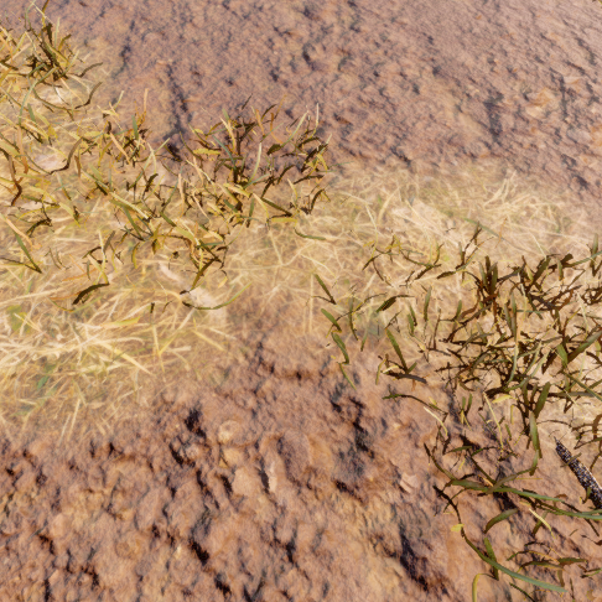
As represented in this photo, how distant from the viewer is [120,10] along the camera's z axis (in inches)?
162

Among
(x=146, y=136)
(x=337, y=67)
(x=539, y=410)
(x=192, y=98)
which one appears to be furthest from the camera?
(x=337, y=67)

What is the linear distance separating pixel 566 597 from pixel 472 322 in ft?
4.59

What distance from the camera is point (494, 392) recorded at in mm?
2274

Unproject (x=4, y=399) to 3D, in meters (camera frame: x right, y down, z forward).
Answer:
(-1.50, 0.49, 2.10)

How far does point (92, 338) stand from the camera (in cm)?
235

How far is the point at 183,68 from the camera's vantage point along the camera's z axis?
382 cm

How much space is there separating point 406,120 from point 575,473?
3.06 meters

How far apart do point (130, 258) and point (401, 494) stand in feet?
7.15

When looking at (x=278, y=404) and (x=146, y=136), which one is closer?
(x=278, y=404)

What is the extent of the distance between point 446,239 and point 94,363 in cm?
252

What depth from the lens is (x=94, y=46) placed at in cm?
386

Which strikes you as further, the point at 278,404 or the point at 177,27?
the point at 177,27

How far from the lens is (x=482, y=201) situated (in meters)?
3.21

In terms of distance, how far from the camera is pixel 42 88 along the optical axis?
356 centimetres

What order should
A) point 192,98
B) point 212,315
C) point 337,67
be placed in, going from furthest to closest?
1. point 337,67
2. point 192,98
3. point 212,315

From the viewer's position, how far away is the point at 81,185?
2.84 metres

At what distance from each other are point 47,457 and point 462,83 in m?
4.55

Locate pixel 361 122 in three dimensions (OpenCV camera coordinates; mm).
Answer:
(574, -1715, 3612)

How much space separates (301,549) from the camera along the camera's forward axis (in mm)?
1870

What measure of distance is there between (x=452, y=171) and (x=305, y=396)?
2.38 meters

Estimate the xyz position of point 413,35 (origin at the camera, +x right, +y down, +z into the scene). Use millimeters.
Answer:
(1267, -3006, 4170)

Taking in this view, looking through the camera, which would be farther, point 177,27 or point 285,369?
point 177,27
